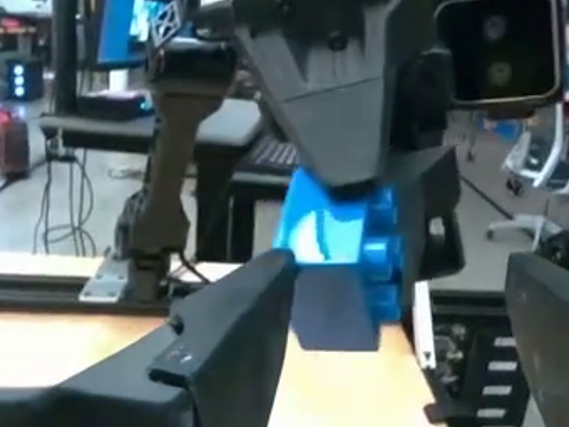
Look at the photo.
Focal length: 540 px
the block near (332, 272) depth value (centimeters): 11.6
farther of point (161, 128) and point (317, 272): point (161, 128)
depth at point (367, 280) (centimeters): 11.6
